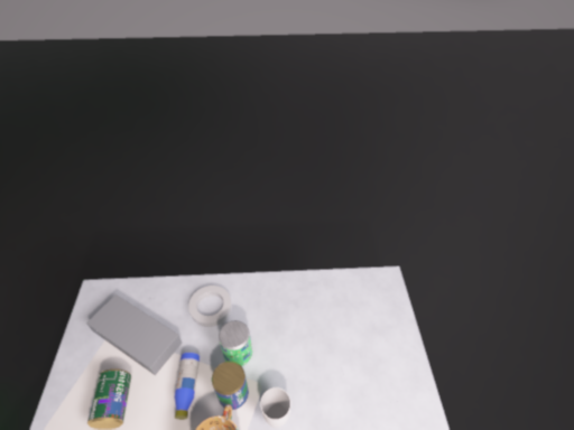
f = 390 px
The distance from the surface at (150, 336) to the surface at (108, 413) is 192 mm.
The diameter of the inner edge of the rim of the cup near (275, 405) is 62 mm.
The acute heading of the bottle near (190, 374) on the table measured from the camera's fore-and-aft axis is 1 deg.
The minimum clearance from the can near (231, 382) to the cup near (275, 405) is 46 mm.
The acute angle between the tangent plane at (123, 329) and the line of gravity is 90 deg.
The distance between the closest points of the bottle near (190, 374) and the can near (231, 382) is 50 mm.
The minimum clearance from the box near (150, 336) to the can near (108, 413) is 32 mm.
